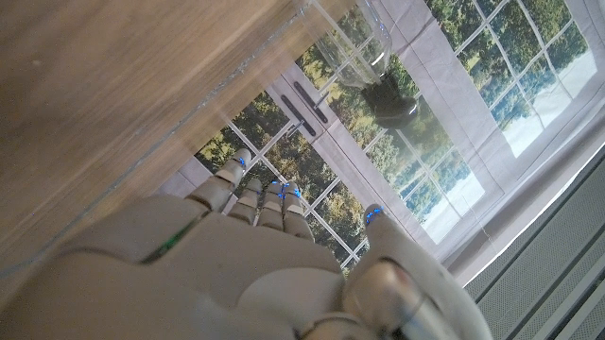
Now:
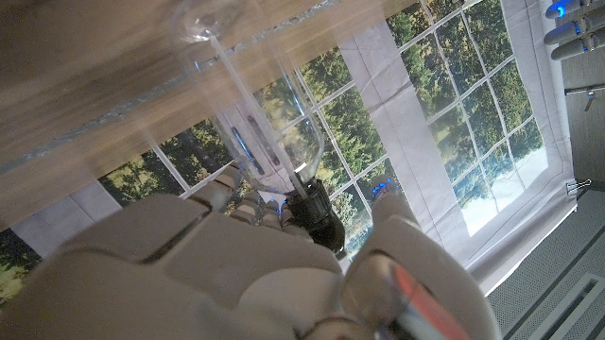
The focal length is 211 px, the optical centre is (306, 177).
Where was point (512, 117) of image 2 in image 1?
[548, 26]
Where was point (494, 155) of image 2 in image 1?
[532, 70]
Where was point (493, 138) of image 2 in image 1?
[529, 53]
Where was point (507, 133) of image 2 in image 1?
[544, 45]
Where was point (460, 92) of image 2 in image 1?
[486, 14]
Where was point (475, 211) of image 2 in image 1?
[517, 131]
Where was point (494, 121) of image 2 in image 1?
[528, 35]
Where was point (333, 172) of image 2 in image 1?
[372, 118]
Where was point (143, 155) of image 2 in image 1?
[221, 130]
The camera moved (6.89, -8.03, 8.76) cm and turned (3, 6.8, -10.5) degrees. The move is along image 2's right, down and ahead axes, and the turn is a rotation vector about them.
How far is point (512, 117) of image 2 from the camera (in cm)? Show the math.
In image 1: (548, 26)
Lens distortion: small, but non-square pixels can throw off triangulation
Depth ≈ 67.6 cm
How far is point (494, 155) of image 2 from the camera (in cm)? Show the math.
In image 1: (532, 70)
Lens distortion: small, but non-square pixels can throw off triangulation
Depth ≈ 67.3 cm
